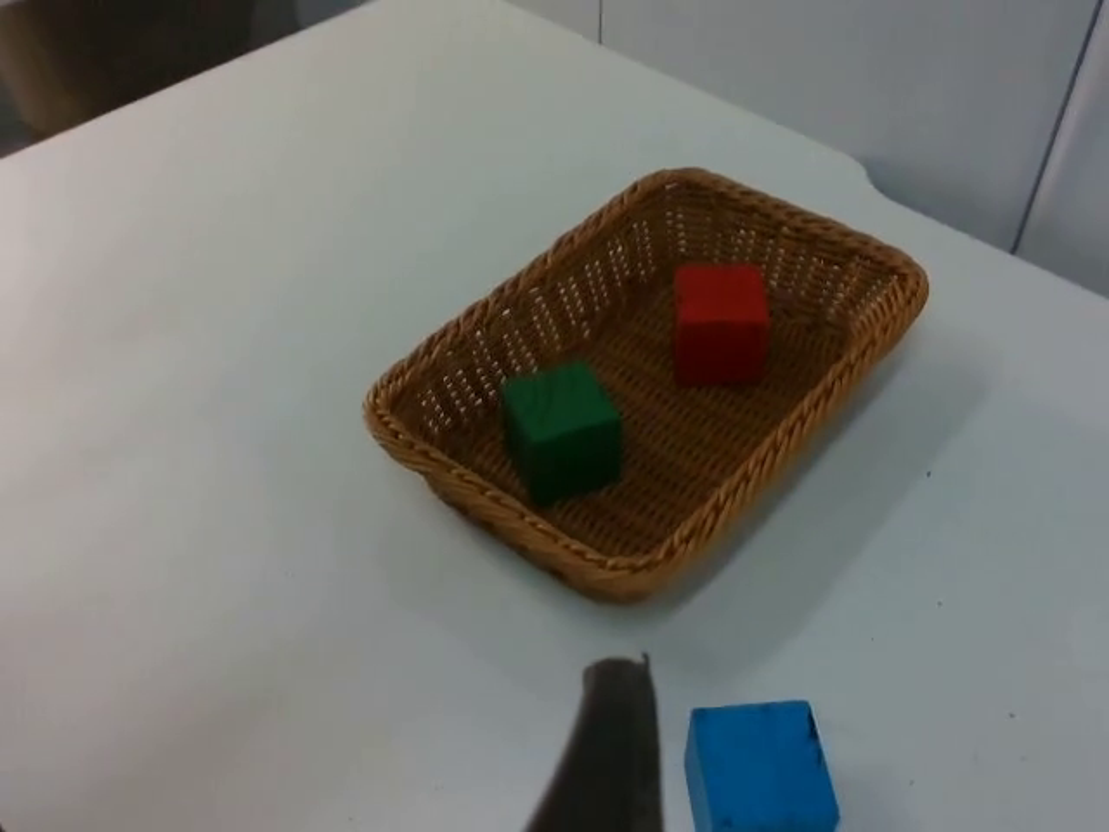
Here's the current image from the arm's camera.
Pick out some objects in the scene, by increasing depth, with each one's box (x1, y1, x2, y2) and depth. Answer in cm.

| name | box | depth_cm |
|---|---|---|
| blue cube | [684, 702, 839, 832] | 41.5 |
| green cube | [503, 362, 622, 506] | 52.4 |
| red cube | [674, 263, 769, 387] | 58.1 |
| brown wicker basket | [364, 170, 927, 601] | 63.0 |

